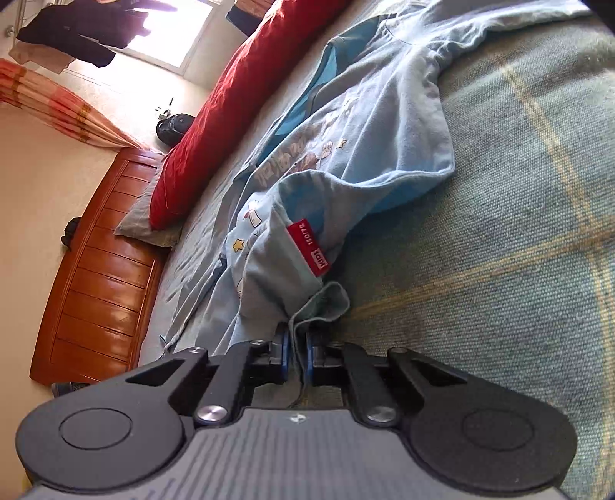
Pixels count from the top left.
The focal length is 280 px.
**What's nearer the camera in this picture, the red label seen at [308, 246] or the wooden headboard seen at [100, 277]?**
the red label

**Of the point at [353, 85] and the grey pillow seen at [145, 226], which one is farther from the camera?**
the grey pillow seen at [145, 226]

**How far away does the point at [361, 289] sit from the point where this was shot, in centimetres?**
approximately 14.7 centimetres

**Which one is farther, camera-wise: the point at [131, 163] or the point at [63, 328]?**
the point at [131, 163]

